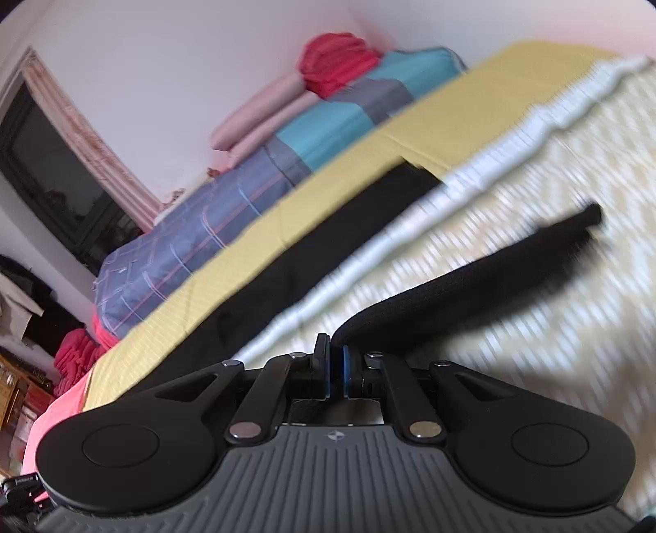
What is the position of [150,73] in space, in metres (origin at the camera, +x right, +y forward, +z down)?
(-0.931, 1.096, -0.968)

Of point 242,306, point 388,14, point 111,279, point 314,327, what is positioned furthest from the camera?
point 111,279

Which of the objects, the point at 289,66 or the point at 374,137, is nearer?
the point at 374,137

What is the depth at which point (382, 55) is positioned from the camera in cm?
118.7

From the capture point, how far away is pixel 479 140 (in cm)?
31.8

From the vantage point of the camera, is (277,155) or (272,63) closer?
(277,155)

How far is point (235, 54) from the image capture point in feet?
3.85

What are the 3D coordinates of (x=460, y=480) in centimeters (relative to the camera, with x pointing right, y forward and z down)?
(2.2, 4.1, 3.8)

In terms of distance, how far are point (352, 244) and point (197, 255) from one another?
80.3cm

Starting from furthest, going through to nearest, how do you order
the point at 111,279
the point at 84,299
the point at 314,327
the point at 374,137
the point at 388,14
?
the point at 84,299 → the point at 111,279 → the point at 388,14 → the point at 374,137 → the point at 314,327

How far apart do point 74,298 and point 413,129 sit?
2347mm

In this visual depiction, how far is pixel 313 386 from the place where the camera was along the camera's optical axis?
0.10m

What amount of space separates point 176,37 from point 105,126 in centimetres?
59.0

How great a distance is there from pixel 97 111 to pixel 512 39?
72.00 inches

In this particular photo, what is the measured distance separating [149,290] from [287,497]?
1172mm

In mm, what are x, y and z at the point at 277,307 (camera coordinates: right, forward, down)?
(-65, 336, 46)

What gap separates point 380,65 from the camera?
1.08 metres

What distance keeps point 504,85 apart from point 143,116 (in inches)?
62.54

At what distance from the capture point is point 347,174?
1.485 feet

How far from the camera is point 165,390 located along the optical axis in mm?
68

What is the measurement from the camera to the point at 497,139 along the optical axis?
0.30 m

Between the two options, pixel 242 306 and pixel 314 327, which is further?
pixel 242 306

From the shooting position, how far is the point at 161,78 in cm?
113.0
